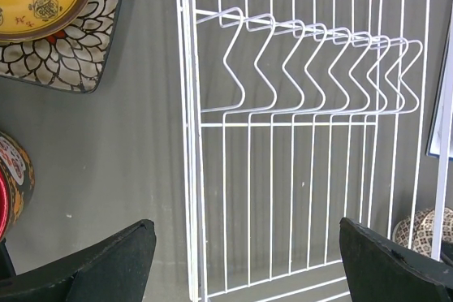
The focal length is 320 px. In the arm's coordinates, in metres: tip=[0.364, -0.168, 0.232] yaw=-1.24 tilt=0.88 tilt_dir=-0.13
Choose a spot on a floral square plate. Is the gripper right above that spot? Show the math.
Floral square plate: pixel (65, 61)
Going straight down, the gripper lands at: (152, 185)
Offset right in the picture: about -0.075 m
Offset up in the picture: about 0.114 m
Picture right, in the arm's axes = (cos(yaw), sin(yaw)) = (cos(-1.24), sin(-1.24)) = (0.325, -0.946)
Picture up, in the arm's axes = (-sin(yaw), cos(yaw)) = (0.946, 0.325)
Move = offset right * picture right + offset up * picture up = -0.075 * (0.325, -0.946) + 0.114 * (0.946, 0.325) = (0.083, 0.108) m
Target = tip + move = (0.364, -0.168) + (0.083, 0.108) = (0.447, -0.060) m
Distance to move = sqrt(0.083^2 + 0.108^2) = 0.136 m
Lined up (within 0.02 m)? 0.136 >= 0.02, so no
